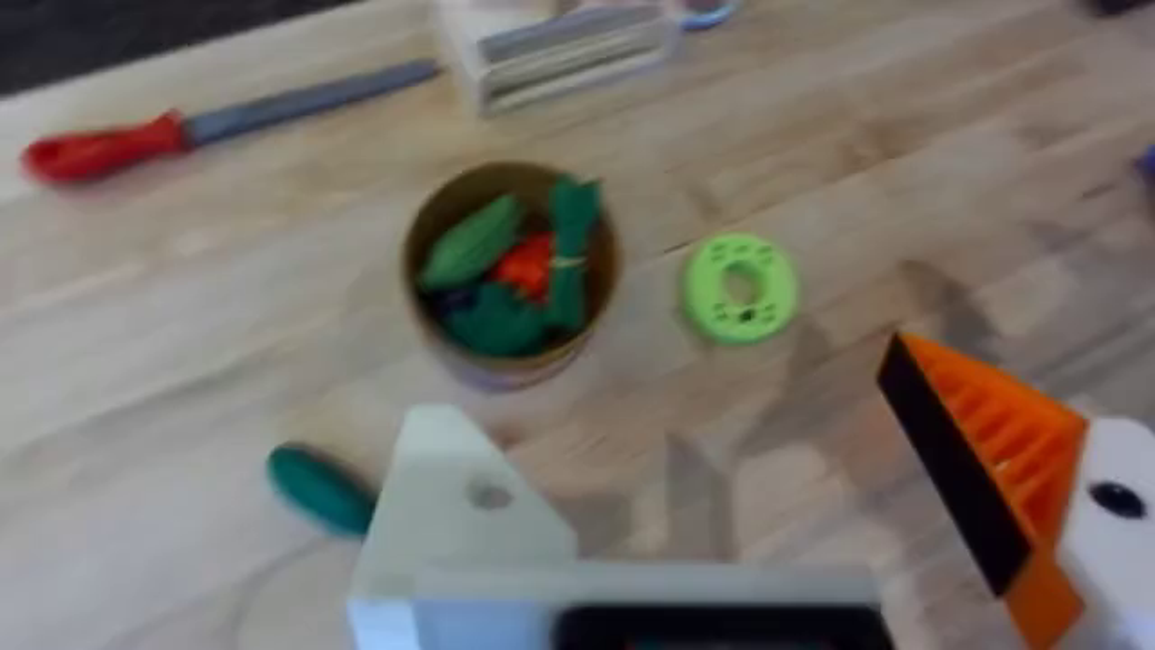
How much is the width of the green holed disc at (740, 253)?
8.9 centimeters
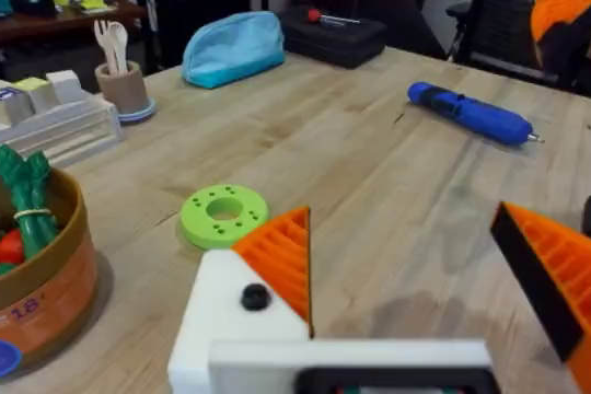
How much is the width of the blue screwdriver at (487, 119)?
4.1 centimeters
